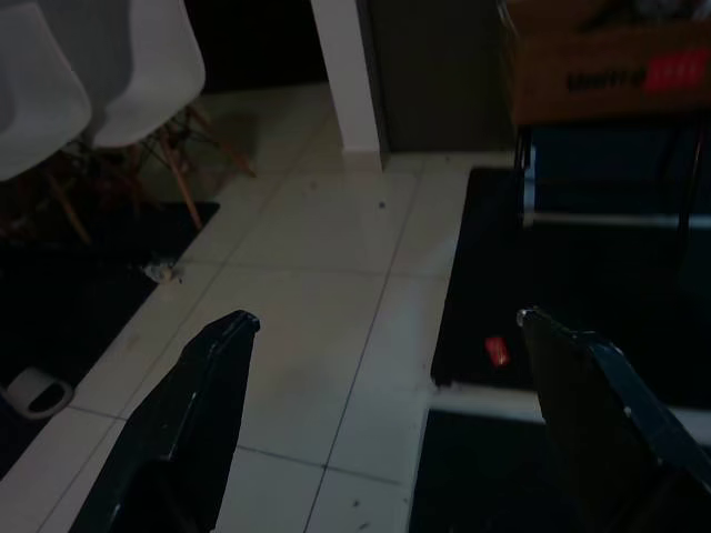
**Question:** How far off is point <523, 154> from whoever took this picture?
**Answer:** around 120 cm

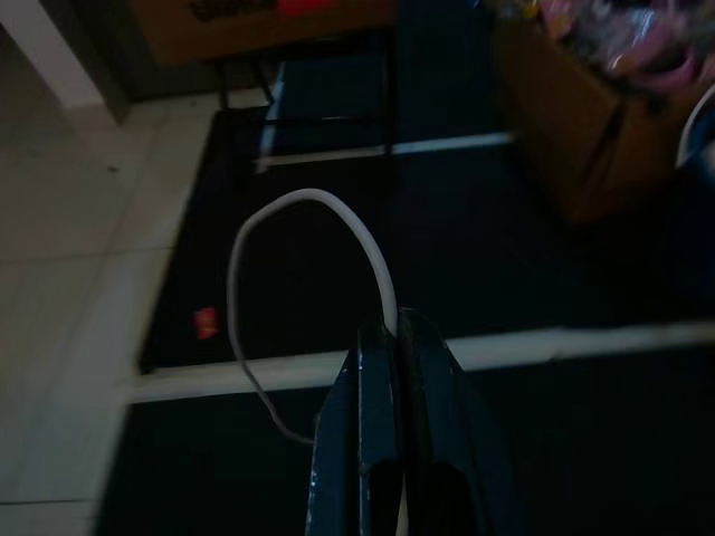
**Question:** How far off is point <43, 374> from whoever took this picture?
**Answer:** around 94 cm

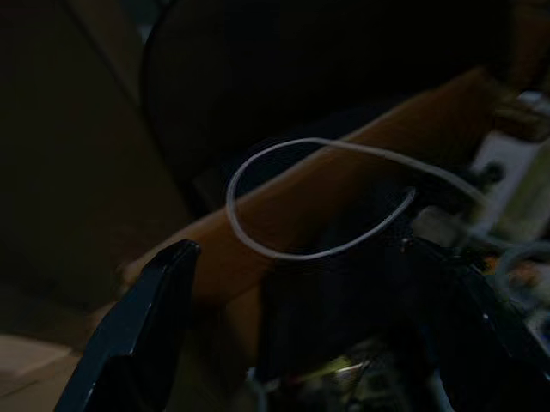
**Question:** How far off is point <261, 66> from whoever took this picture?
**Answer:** around 42 cm

